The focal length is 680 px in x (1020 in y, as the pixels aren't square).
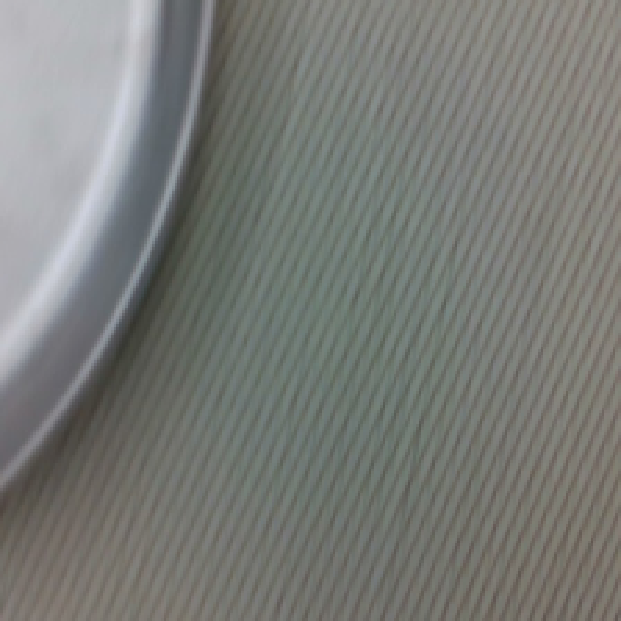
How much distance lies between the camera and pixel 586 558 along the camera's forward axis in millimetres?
147

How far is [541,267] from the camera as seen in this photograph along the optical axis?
0.149 m

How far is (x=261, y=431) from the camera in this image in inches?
5.73

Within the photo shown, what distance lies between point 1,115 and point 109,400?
4.6cm

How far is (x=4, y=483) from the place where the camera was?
0.139 meters

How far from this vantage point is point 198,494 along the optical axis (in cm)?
14.4

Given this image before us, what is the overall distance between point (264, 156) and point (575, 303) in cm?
7.1

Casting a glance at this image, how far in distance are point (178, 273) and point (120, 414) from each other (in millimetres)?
23

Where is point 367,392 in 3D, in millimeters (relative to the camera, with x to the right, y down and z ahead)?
(10, 12, 146)

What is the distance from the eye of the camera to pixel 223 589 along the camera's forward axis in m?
0.144

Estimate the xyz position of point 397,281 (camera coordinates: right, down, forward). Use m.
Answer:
(0.017, -0.004, 0.148)

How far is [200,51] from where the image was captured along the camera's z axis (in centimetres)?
14.6

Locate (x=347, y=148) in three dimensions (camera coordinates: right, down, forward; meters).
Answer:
(0.006, -0.024, 0.148)

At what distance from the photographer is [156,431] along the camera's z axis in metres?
0.145

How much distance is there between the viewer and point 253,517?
0.475 feet

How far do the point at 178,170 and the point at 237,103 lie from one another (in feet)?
0.052

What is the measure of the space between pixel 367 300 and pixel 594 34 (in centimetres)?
6.4
